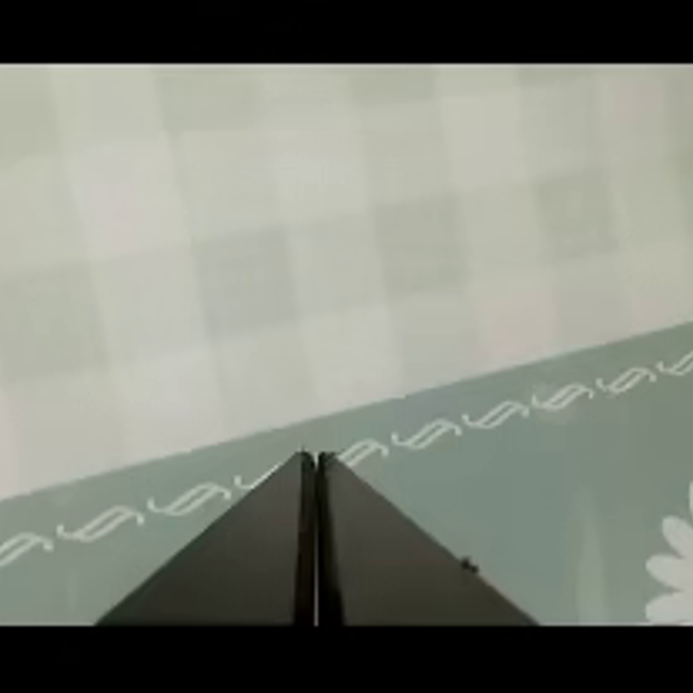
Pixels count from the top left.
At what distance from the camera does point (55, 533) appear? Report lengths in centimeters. I'd estimate 30.1 centimeters.
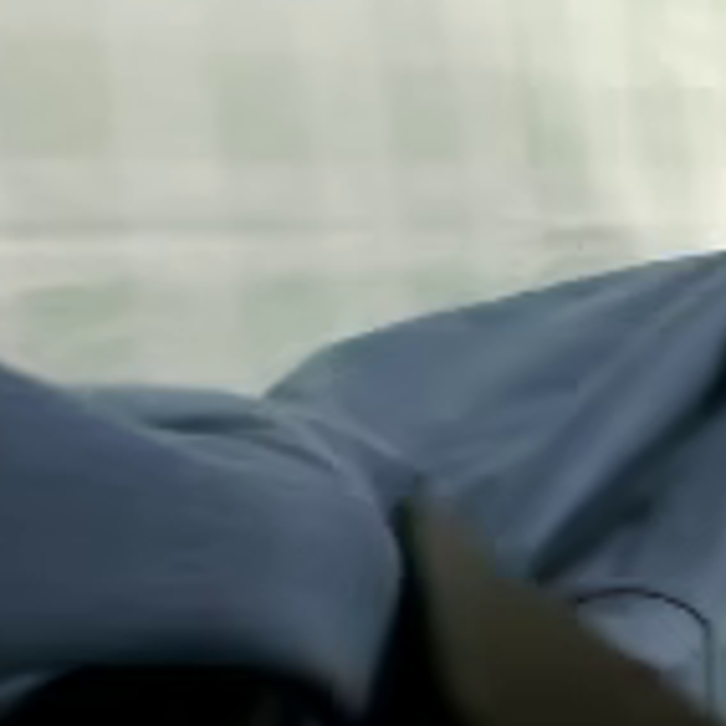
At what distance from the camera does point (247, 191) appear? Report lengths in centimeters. I'd estimate 41.4 centimeters.
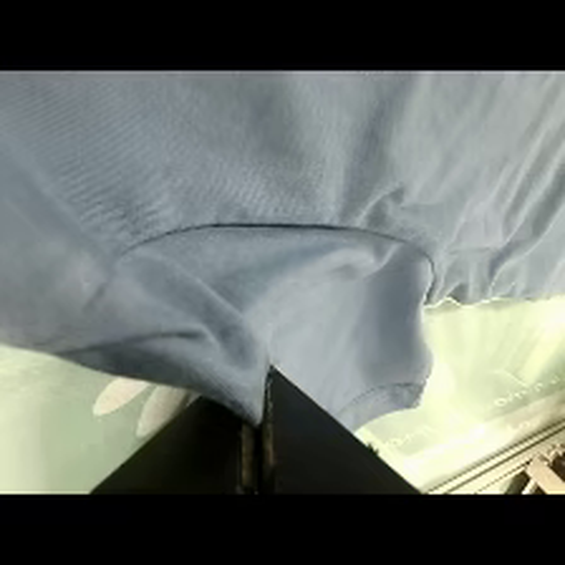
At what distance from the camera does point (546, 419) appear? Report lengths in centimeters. I'd estimate 56.5 centimeters.
